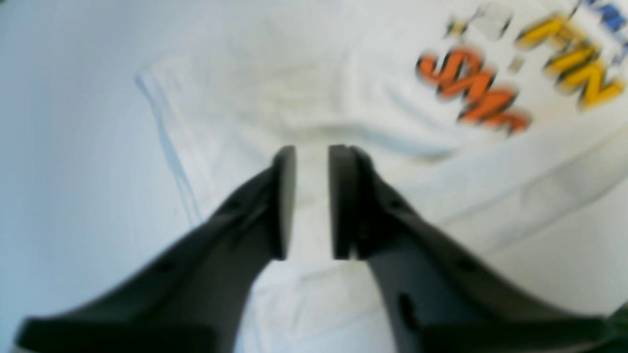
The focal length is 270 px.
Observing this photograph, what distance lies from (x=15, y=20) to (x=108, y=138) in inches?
8.71

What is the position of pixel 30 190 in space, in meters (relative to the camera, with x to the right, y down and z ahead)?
(-0.262, 0.010, 0.237)

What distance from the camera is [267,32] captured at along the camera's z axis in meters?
0.27

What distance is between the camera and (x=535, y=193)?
0.21m

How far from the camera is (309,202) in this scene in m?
0.21

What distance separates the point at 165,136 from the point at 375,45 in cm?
21.4

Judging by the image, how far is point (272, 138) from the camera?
23.2 cm

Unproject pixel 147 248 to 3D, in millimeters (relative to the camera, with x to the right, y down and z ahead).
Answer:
(-139, 56, 214)

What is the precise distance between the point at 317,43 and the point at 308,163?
4.91 inches

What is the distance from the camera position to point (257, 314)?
195 millimetres

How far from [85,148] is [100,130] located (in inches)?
0.84

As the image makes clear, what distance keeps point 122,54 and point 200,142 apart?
0.459ft

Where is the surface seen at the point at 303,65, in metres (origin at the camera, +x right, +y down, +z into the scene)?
(-0.015, -0.108, 0.253)

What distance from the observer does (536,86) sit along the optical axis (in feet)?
0.77

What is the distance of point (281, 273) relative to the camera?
201 millimetres

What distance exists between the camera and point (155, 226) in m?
0.22

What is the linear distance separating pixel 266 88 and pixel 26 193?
9.33 inches

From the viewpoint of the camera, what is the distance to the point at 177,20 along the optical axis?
27.7 cm
